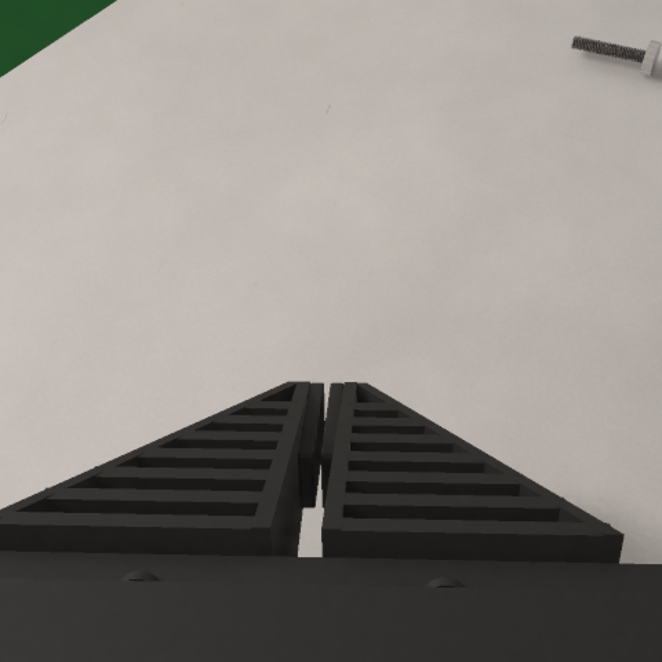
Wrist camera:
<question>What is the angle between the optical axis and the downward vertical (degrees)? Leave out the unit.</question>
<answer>35</answer>
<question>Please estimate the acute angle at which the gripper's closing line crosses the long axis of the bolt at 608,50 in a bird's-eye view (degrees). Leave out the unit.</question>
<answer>25</answer>
